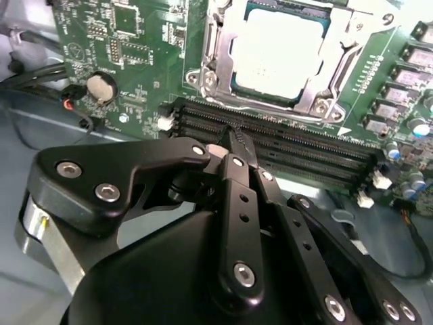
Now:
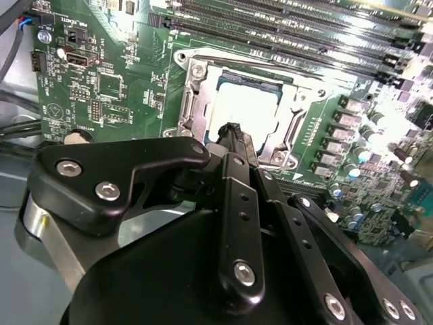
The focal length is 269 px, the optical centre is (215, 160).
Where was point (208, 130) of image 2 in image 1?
[235, 72]
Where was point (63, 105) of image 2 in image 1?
[83, 45]
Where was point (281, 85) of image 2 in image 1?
[329, 10]
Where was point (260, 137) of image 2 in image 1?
[298, 80]
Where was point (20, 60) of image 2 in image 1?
out of view
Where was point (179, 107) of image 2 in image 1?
[202, 43]
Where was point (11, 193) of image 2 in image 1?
[45, 137]
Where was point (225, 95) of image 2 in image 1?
[256, 25]
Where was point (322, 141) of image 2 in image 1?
[381, 87]
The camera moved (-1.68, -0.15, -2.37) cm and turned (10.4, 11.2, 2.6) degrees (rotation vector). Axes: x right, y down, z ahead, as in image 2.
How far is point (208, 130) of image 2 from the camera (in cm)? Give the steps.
In image 1: (235, 72)
Lens distortion: small
Corrected for the turn = (235, 72) rotated by (-10.4, -11.2, -2.6) degrees = (180, 124)
Disparity in x = 180 - 208 = -28 px
Pixels from centre = 180 - 215 = -35 px
Depth = (focal length * move right - pixels from centre * move ahead) / disparity = (269 * (-1.68) - (-35) * (-2.37)) / (-28) = (-451.92 - 82.95) / (-28) = -534.87 / (-28) = 19.1 cm
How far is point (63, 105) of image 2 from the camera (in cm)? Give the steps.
In image 1: (83, 45)
Lens distortion: small
Corrected for the turn = (83, 45) rotated by (-10.4, -11.2, -2.6) degrees = (16, 96)
Disparity in x = 16 - 63 = -47 px
Pixels from centre = 16 - 215 = -199 px
Depth = (focal length * move right - pixels from centre * move ahead) / disparity = (269 * (-1.68) - (-199) * (-2.37)) / (-47) = (-451.92 - 471.63) / (-47) = -923.55 / (-47) = 19.6 cm
